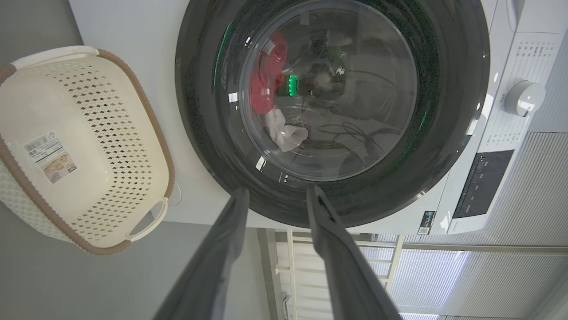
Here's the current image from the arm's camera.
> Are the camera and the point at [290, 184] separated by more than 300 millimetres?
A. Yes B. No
A. Yes
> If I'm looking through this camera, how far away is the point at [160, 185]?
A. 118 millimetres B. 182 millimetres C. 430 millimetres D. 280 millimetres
C. 430 millimetres
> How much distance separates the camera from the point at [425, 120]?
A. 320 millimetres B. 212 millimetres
A. 320 millimetres
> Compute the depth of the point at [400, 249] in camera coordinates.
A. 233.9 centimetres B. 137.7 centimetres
B. 137.7 centimetres
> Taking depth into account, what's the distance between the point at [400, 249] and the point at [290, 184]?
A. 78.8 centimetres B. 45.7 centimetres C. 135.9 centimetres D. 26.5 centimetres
C. 135.9 centimetres
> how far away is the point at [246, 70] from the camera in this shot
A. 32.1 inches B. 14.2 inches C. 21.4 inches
B. 14.2 inches
